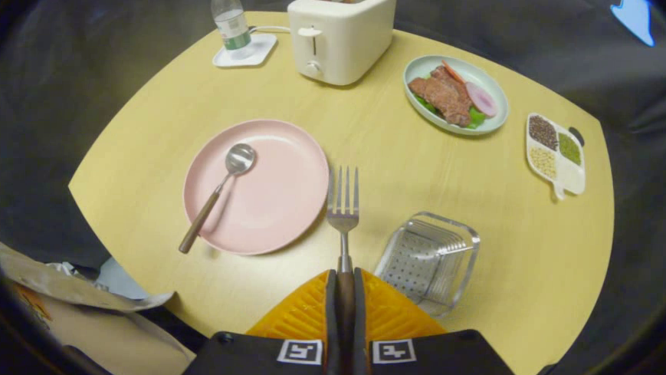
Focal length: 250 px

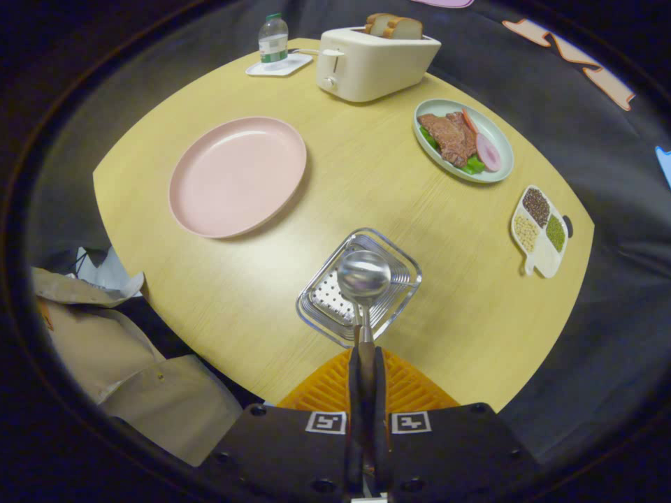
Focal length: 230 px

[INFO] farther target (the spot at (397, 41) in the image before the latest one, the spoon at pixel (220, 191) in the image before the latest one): The spot at (397, 41) in the image before the latest one
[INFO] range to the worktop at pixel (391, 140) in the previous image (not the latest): 36.8 centimeters
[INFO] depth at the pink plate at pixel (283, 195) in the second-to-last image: 33.6 centimeters
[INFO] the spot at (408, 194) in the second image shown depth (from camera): 30.8 centimeters
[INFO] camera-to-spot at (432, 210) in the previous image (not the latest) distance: 32.0 centimeters
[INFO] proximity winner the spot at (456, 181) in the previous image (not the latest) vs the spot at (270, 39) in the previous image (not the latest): The spot at (456, 181) in the previous image (not the latest)
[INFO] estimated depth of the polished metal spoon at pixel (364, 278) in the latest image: 17.9 centimeters
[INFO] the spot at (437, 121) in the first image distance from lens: 35.2 centimeters
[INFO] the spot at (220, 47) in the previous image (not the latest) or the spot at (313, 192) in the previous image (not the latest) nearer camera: The spot at (313, 192) in the previous image (not the latest)
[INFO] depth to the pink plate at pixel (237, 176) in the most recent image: 30.3 centimeters
